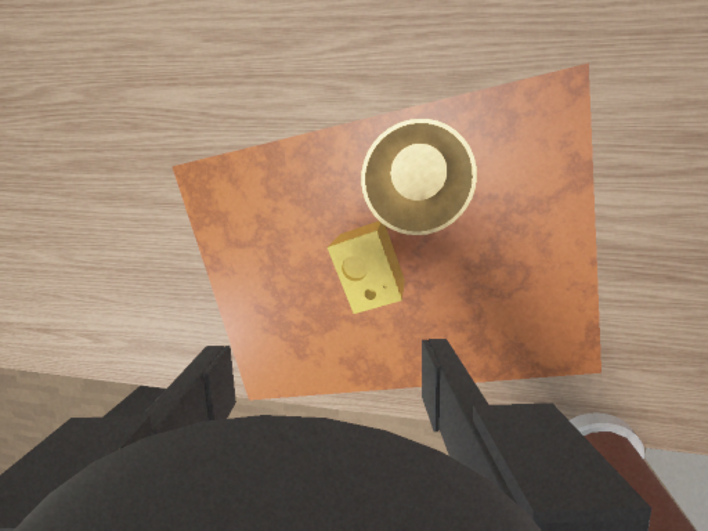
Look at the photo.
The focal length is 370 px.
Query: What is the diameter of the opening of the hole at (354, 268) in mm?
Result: 27 millimeters
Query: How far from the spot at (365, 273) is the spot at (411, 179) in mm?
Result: 111 millimeters
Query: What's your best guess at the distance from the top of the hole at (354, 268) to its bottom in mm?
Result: 10 millimeters
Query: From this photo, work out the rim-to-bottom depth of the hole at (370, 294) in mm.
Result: 24 millimeters
